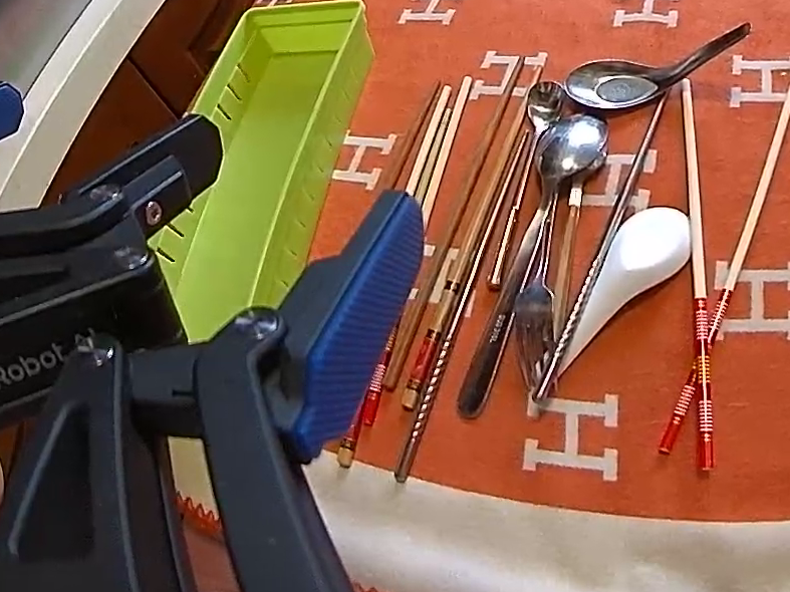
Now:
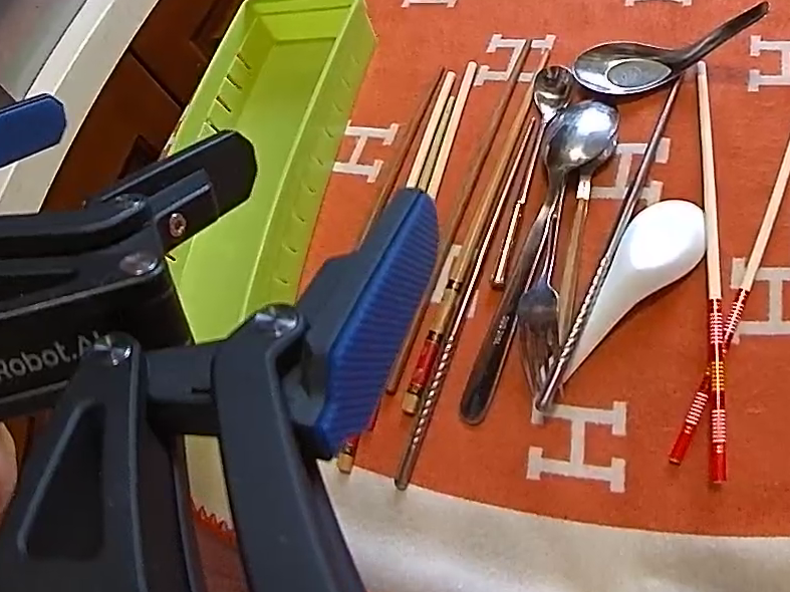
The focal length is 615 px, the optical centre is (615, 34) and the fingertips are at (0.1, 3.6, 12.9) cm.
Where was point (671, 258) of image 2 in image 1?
[658, 260]
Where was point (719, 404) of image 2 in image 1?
[705, 396]
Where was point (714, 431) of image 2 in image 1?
[701, 421]
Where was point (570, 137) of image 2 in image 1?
[562, 149]
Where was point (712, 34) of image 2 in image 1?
[696, 53]
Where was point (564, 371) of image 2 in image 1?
[558, 366]
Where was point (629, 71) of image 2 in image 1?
[618, 87]
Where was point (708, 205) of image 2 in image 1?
[693, 212]
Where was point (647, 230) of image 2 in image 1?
[636, 234]
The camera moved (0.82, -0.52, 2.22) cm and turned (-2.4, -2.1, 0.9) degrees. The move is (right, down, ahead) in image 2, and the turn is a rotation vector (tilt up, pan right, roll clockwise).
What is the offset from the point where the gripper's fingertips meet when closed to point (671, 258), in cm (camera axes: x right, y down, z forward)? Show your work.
Match in image 1: (658, 260)
Lens distortion: small
Corrected for the turn = (658, 260) rotated by (2.4, 2.1, -0.9) degrees = (683, 231)
Parallax in y = 231 − 258 = -27 px
Pixels from centre = 231 − 34 = 197 px
Depth = (focal length × move down − pixels from centre × move ahead) ÷ parallax = (615 × (-0.52) − 197 × 2.22) ÷ (-27) = (-319.8 − 437.34) ÷ (-27) = -757.14 ÷ (-27) = 28.0 cm
Right of the camera ≈ 2.7 cm
Down from the camera ≈ 10.7 cm
Offset = (right, down, depth) − fingertips = (2.7, 10.7, 28.0) − (0.1, 3.6, 12.9) = (2.6, 7.1, 15.1) cm
Between the fingers? no
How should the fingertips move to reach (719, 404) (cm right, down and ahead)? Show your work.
Match in image 1: (705, 396)
Lens distortion: too large to triangulate
Depth ≈ 23.3 cm
Right of the camera ≈ 4.6 cm
Down from the camera ≈ 16.3 cm
Offset = (right, down, depth) − fingertips = (4.6, 16.3, 23.3) − (0.1, 3.6, 12.9) = (4.5, 12.7, 10.4) cm
Between the fingers? no
